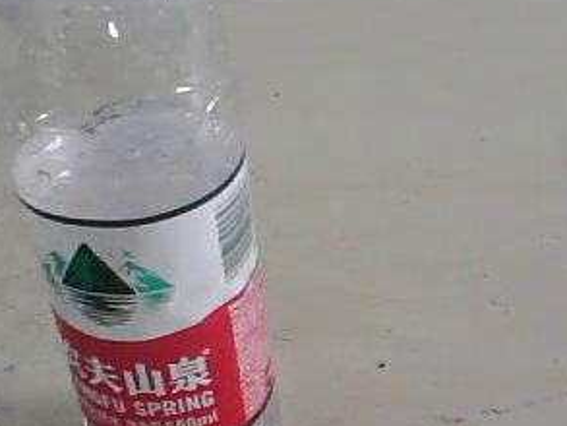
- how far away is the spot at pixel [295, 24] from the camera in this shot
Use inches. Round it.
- Looks like 25in.
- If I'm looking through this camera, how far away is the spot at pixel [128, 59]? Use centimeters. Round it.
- Approximately 23cm.
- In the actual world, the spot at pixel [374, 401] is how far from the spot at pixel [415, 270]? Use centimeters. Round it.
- 8cm or so.
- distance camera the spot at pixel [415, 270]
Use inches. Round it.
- It's about 16in away.
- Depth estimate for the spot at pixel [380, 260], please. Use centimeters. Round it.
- 42cm or so.
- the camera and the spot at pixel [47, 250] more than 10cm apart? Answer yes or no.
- yes
